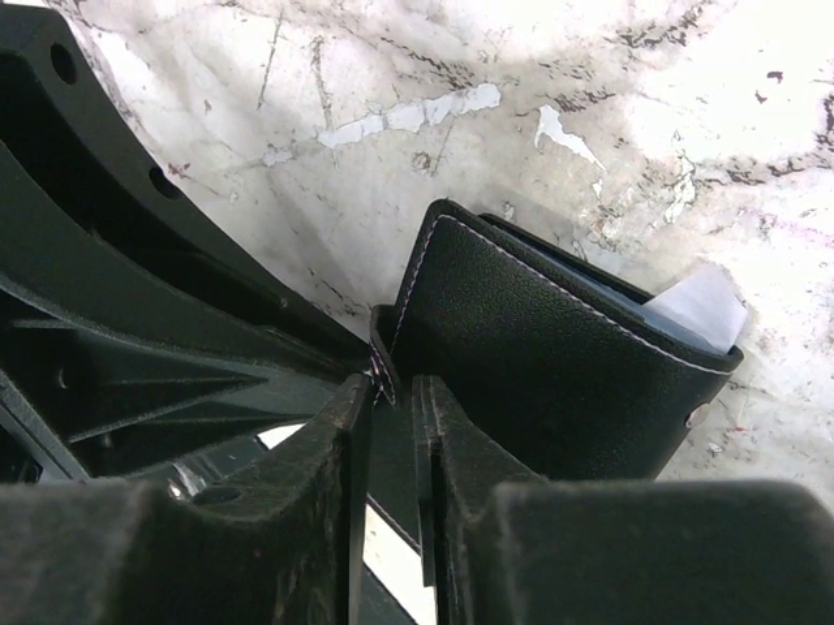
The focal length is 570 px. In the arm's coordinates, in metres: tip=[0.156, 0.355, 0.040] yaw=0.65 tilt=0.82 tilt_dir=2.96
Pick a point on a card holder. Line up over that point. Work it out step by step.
Card holder: at (583, 383)
Spot straight below the gripper: (450, 354)
Error right in the picture ≈ 0.047 m
Error up in the picture ≈ 0.008 m (measured parallel to the ground, though from here the point appears below the landing spot)
Picture right, in the arm's axes = (cos(yaw), sin(yaw)) = (cos(0.65), sin(0.65)) = (0.796, 0.605)
Picture up, in the arm's axes = (-sin(yaw), cos(yaw)) = (-0.605, 0.796)
Move = error right * picture right + error up * picture up = 0.047 * (0.796, 0.605) + 0.008 * (-0.605, 0.796) = (0.033, 0.035) m
Goal = tip + move = (0.156, 0.355) + (0.033, 0.035) = (0.189, 0.390) m
Length of the move = sqrt(0.033^2 + 0.035^2) = 0.048 m
Lined up to begin with (within 0.02 m)? 0.048 >= 0.02, so no
